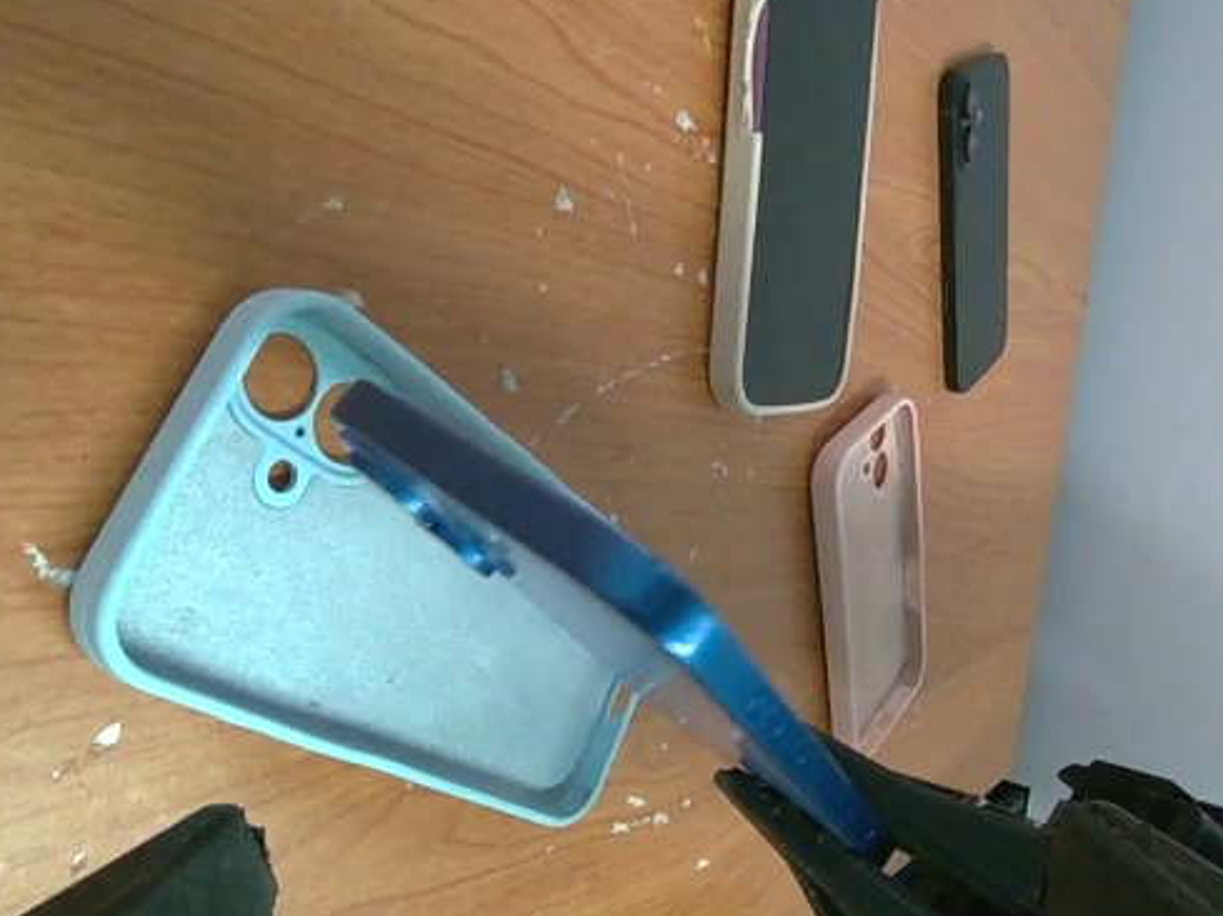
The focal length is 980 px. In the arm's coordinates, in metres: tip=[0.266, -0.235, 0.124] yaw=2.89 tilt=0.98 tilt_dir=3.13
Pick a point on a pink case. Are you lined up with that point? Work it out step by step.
Pink case: at (864, 504)
Spot straight below the gripper: (100, 640)
Error right in the image ~ 0.300 m
Error up in the image ~ -0.035 m, ignoring height (the point only appears above the landing spot because of the viewpoint)
Image right, in the arm's axes = (cos(yaw), sin(yaw)) = (cos(2.89), sin(2.89)) = (-0.969, 0.249)
Image up, in the arm's axes = (-sin(yaw), cos(yaw)) = (-0.249, -0.969)
Move = error right * image right + error up * image up = 0.300 * (-0.969, 0.249) + (-0.035) * (-0.249, -0.969) = (-0.282, 0.109) m
New position = tip + move = (0.266, -0.235) + (-0.282, 0.109) = (-0.016, -0.126) m
Distance to move = sqrt((-0.282)**2 + 0.109**2) = 0.302 m
Lined up (within 0.02 m)? 0.302 >= 0.02, so no
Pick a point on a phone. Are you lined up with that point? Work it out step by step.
Phone: at (976, 88)
Spot straight below the gripper: (100, 640)
Error right in the image ~ 0.379 m
Error up in the image ~ 0.133 m
Image right, in the arm's axes = (cos(yaw), sin(yaw)) = (cos(2.89), sin(2.89)) = (-0.969, 0.249)
Image up, in the arm's axes = (-sin(yaw), cos(yaw)) = (-0.249, -0.969)
Move = error right * image right + error up * image up = 0.379 * (-0.969, 0.249) + 0.133 * (-0.249, -0.969) = (-0.400, -0.035) m
New position = tip + move = (0.266, -0.235) + (-0.400, -0.035) = (-0.134, -0.270) m
Distance to move = sqrt((-0.400)**2 + (-0.035)**2) = 0.402 m
Lined up (within 0.02 m)? 0.402 >= 0.02, so no
